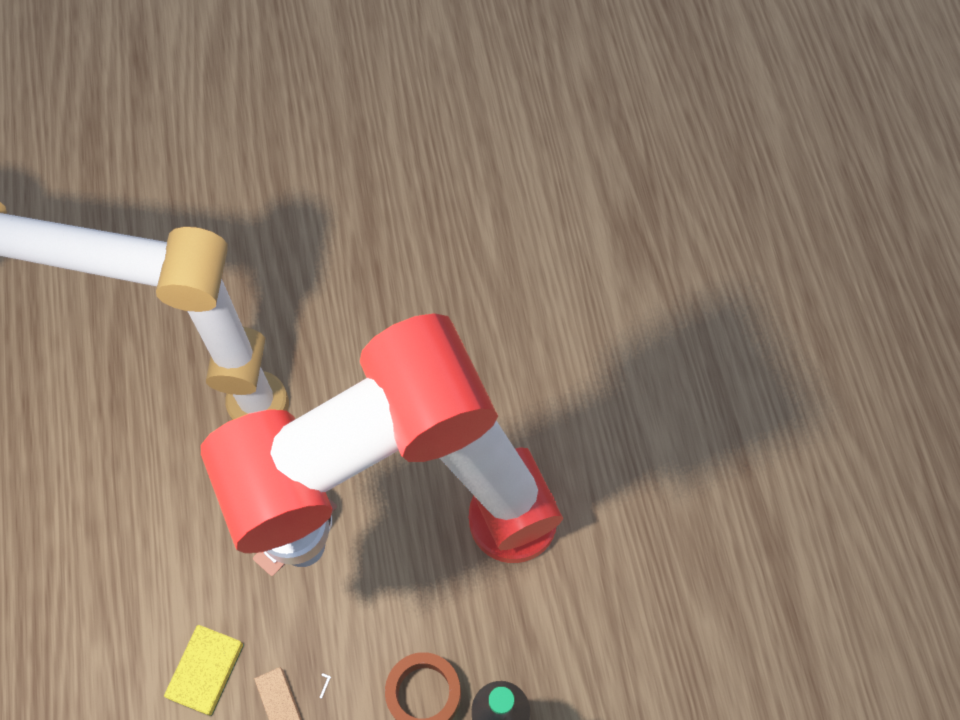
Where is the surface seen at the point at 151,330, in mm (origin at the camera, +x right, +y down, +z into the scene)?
(-548, -49, 1882)

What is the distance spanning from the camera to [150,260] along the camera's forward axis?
1.40 m

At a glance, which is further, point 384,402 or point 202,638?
point 202,638

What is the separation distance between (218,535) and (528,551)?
47.9 centimetres

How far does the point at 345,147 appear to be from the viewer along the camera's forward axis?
2025 millimetres

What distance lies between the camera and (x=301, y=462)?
44.19 inches

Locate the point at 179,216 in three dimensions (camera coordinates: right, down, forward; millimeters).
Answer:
(-524, -250, 1970)

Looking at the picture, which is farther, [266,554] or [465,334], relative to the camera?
[465,334]

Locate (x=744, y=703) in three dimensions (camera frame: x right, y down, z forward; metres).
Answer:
(0.382, 0.497, 1.632)

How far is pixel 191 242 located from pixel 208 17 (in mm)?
937

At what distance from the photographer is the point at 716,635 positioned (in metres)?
1.67

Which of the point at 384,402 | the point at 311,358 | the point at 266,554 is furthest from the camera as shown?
the point at 311,358

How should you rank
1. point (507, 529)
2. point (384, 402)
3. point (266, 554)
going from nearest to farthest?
point (384, 402)
point (266, 554)
point (507, 529)

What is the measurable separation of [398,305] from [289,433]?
779 millimetres

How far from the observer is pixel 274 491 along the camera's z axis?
1.11m

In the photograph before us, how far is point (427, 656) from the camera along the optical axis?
1.62m

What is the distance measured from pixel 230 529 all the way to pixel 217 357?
493mm

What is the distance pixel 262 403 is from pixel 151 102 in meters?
0.68

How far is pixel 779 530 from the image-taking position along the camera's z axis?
173.5 cm

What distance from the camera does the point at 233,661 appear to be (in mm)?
1644

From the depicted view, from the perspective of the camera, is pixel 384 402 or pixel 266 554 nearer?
pixel 384 402

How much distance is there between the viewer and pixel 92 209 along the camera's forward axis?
197.8 centimetres

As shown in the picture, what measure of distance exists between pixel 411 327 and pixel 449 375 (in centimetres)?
6.3
